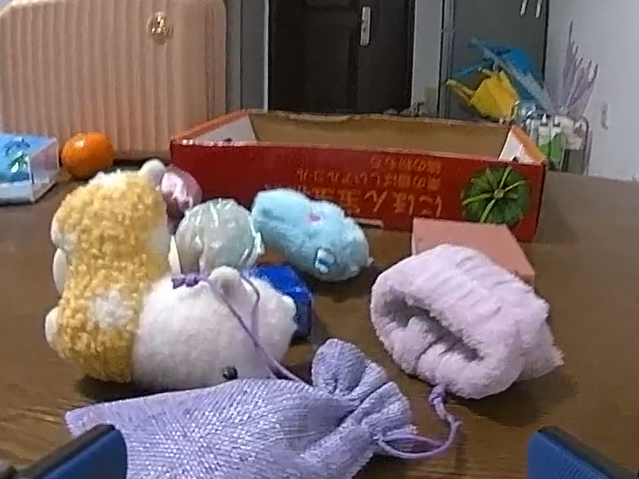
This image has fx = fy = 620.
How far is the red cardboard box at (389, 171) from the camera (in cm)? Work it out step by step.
Actual span ≈ 32.2 cm
Opposite edges: (170, 151), (542, 185)
Apparent span = √((542 − 170)² + (185 − 151)²) = 374 px
Distance = focal length × actual span / apparent span = 620 × 32.2 / 374 = 53.4 cm
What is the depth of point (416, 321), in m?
0.304
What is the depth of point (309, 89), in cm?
489.9
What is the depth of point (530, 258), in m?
0.473
